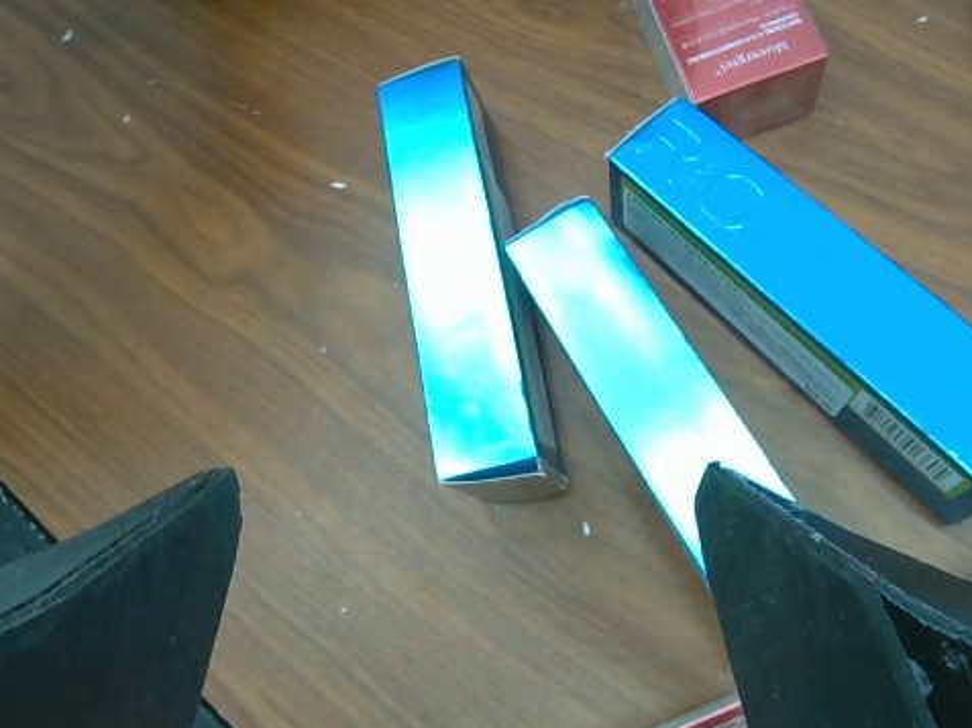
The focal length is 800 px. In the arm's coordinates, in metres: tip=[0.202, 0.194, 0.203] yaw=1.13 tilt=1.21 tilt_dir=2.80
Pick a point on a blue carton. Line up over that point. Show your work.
Blue carton: pixel (948, 410)
Going straight down, the gripper lands at: (594, 577)
Offset right in the image ~ 0.125 m
Offset up in the image ~ 0.046 m
Image right, in the arm's axes = (cos(yaw), sin(yaw)) = (cos(1.13), sin(1.13)) = (0.427, 0.904)
Image up, in the arm's axes = (-sin(yaw), cos(yaw)) = (-0.904, 0.427)
Move = offset right * image right + offset up * image up = 0.125 * (0.427, 0.904) + 0.046 * (-0.904, 0.427) = (0.012, 0.133) m
Goal = tip + move = (0.202, 0.194) + (0.012, 0.133) = (0.214, 0.327) m
Distance to move = sqrt(0.012**2 + 0.133**2) = 0.134 m
Lined up before moving (within 0.02 m)? 0.134 >= 0.02, so no
